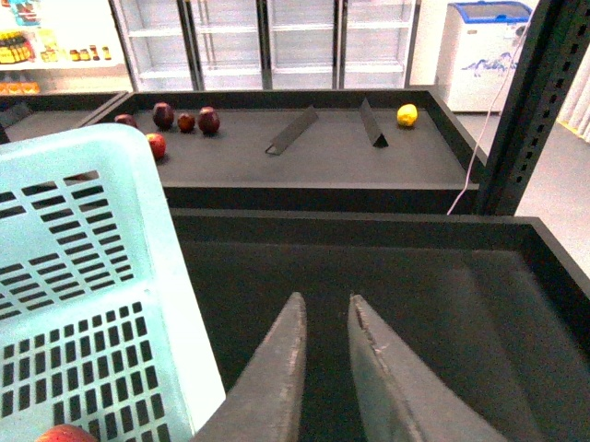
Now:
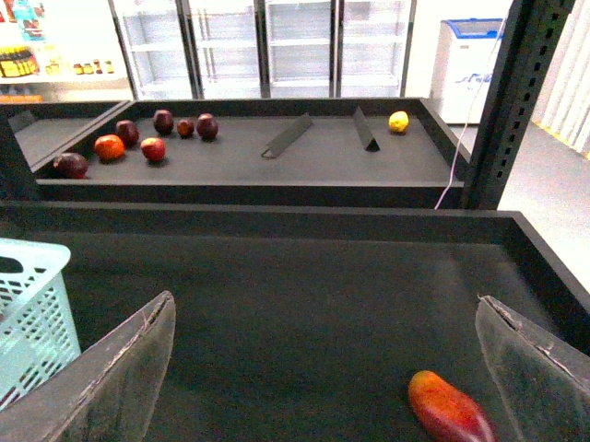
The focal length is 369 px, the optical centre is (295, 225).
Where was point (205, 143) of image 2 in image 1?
[206, 138]
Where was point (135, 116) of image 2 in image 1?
[133, 109]
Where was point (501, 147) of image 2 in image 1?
[522, 152]
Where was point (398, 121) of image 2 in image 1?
[407, 114]
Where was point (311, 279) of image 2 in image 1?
[320, 290]
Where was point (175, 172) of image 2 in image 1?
[176, 171]
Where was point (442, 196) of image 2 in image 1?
[456, 200]
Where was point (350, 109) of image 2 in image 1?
[357, 101]
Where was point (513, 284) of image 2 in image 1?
[531, 296]
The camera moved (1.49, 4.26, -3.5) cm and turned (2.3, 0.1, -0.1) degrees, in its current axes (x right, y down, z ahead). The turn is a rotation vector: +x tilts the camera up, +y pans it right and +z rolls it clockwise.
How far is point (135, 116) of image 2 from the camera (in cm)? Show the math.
Same point in image 1: (133, 109)
Lens distortion: small
Without the rotation = (133, 109) rotated by (-2.3, -0.1, 0.1) degrees = (134, 125)
Parallax in y = 125 − 116 = 9 px, too small to triangulate
Depth by eye ≈ 148.7 cm
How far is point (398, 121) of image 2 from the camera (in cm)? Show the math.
Same point in image 1: (407, 114)
Lens distortion: small
Without the rotation = (407, 114) rotated by (-2.3, -0.1, 0.1) degrees = (405, 130)
Parallax in y = 130 − 121 = 9 px, too small to triangulate
Depth by eye ≈ 130.7 cm
